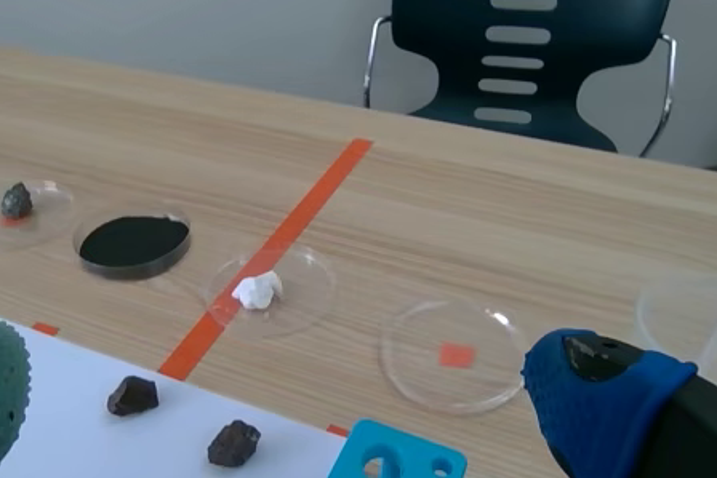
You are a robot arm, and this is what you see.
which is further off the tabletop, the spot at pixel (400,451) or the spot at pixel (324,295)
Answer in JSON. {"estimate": "spot at pixel (400,451)"}
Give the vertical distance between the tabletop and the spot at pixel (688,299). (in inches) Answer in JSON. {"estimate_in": 3.5}
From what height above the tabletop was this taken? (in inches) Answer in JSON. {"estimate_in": 11.7}
